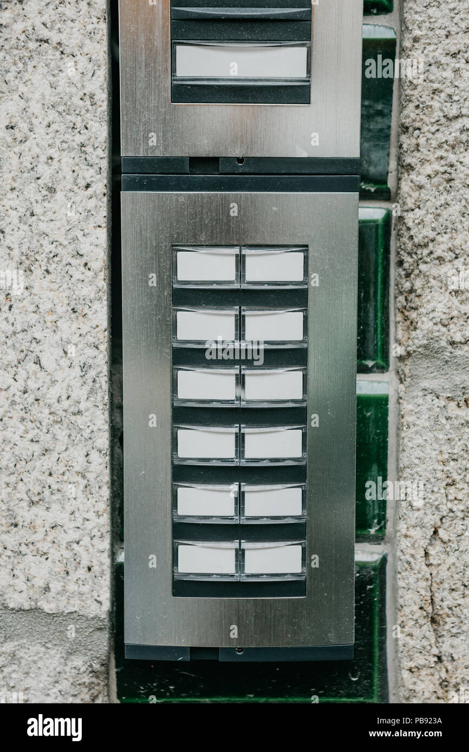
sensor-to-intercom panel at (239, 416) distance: 41.7 cm
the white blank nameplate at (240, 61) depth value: 39.6 cm
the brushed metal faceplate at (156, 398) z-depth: 42.0 cm
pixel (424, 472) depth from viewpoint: 43.7 cm
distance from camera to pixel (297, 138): 40.2 cm
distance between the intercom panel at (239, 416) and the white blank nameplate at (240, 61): 17.4 cm
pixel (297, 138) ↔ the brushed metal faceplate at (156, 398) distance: 14.8 cm
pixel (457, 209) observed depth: 42.1 cm
